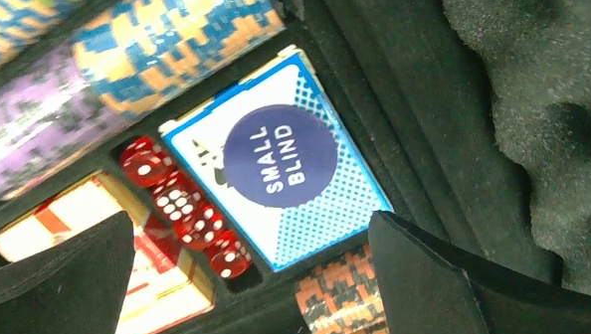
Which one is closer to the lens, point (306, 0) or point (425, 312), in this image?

point (425, 312)

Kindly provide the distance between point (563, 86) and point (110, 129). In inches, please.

5.9in

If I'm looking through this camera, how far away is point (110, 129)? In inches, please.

6.2in

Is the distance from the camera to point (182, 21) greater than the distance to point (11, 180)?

no

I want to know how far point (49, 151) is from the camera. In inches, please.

6.1in

